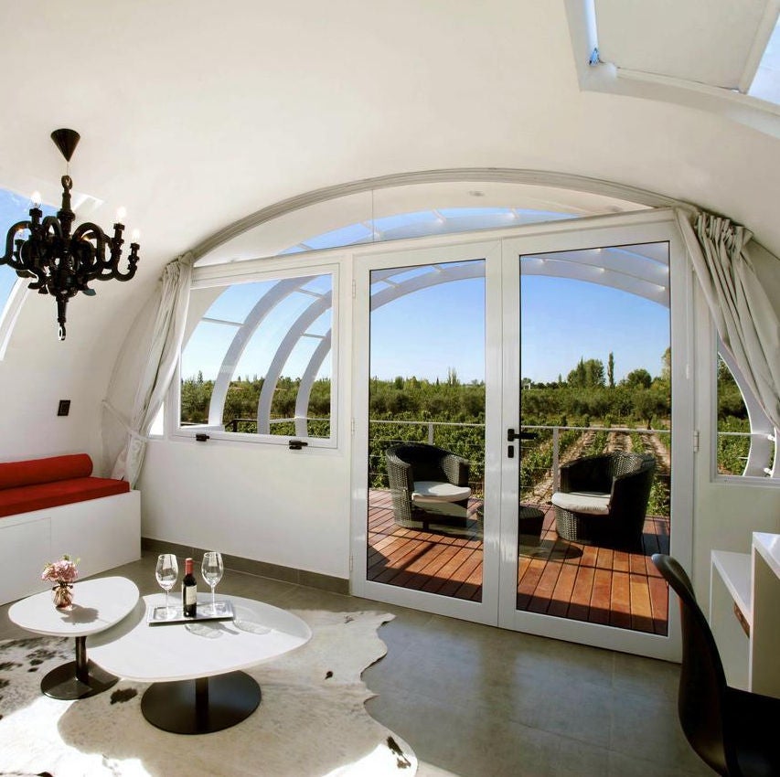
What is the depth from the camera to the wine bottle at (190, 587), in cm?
238.5
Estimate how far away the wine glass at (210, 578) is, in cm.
243.4
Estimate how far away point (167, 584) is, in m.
2.414
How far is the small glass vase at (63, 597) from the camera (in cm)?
241.8
